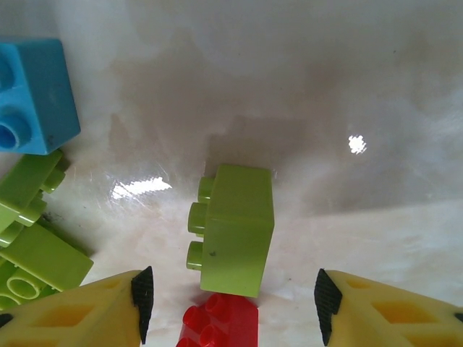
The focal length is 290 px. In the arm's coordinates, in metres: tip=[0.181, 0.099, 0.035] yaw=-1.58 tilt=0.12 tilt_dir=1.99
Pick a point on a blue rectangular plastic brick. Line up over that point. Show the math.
Blue rectangular plastic brick: at (39, 121)
Going straight down, the gripper lands at: (234, 279)
Gap right in the picture ≈ -0.058 m
Gap up in the picture ≈ 0.050 m
Picture right, in the arm's axes = (cos(yaw), sin(yaw)) = (cos(-1.58), sin(-1.58)) = (-0.009, -1.000)
Picture up, in the arm's axes = (-sin(yaw), cos(yaw)) = (1.000, -0.009)
Move = gap right * picture right + gap up * picture up = -0.058 * (-0.009, -1.000) + 0.050 * (1.000, -0.009) = (0.051, 0.058) m
Target = tip + move = (0.181, 0.099) + (0.051, 0.058) = (0.232, 0.157) m
Distance to move = sqrt(0.051^2 + 0.058^2) = 0.077 m
Lined up already (within 0.02 m)? 0.077 >= 0.02, so no
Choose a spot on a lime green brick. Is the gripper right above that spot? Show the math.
Lime green brick: at (232, 216)
Going straight down, the gripper lands at: (234, 279)
Gap right in the picture ≈ 0.000 m
Gap up in the picture ≈ 0.025 m
Picture right, in the arm's axes = (cos(yaw), sin(yaw)) = (cos(-1.58), sin(-1.58)) = (-0.009, -1.000)
Picture up, in the arm's axes = (-sin(yaw), cos(yaw)) = (1.000, -0.009)
Move = gap right * picture right + gap up * picture up = 0.000 * (-0.009, -1.000) + 0.025 * (1.000, -0.009) = (0.025, 0.000) m
Target = tip + move = (0.181, 0.099) + (0.025, 0.000) = (0.206, 0.099) m
Distance to move = sqrt(0.025^2 + 0.000^2) = 0.025 m
Lined up (within 0.02 m)? 0.025 >= 0.02, so no
